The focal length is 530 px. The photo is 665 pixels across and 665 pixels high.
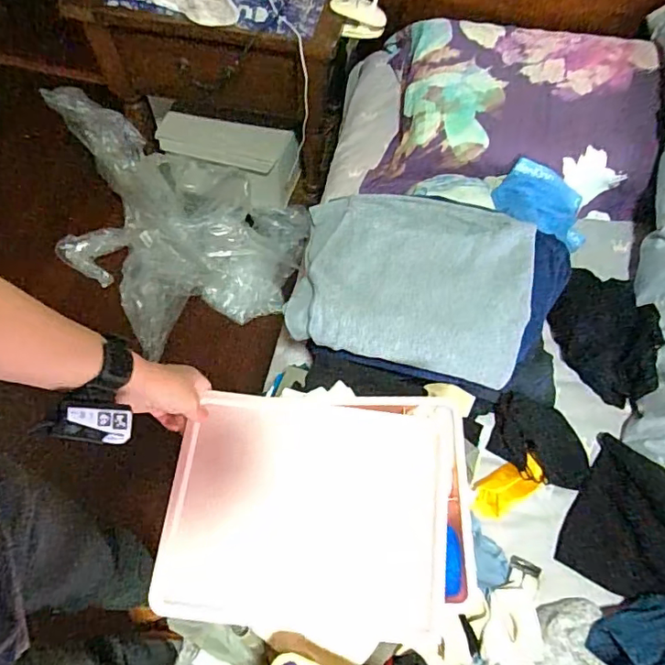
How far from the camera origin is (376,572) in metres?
0.587

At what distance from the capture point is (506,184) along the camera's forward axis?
0.943 m

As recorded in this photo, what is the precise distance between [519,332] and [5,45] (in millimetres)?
1831

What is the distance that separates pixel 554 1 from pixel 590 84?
249 mm

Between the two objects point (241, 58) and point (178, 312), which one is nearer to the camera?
point (241, 58)

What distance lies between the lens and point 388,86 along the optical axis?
111.5 centimetres

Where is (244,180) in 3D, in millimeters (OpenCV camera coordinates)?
(-234, -402, 1392)

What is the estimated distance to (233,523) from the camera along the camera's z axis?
599 millimetres

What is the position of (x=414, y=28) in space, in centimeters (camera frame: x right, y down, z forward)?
(16.9, -62.7, 108.5)

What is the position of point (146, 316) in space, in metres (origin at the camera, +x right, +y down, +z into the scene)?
(-0.518, -0.045, 1.459)

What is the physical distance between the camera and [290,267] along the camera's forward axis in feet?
4.791

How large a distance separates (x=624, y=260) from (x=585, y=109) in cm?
28.7

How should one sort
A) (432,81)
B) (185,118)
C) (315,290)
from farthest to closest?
1. (185,118)
2. (432,81)
3. (315,290)

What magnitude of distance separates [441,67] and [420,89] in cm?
6.2

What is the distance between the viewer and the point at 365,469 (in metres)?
0.628

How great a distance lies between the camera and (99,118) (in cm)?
136.2

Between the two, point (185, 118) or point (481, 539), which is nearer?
point (481, 539)

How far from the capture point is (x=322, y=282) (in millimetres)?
723

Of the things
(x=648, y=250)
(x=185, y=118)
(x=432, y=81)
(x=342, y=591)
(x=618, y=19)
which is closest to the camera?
(x=342, y=591)

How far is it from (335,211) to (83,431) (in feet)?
1.550

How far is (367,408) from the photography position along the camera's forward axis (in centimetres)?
64.5

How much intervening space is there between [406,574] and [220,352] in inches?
40.29

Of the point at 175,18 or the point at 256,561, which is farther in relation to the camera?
the point at 175,18
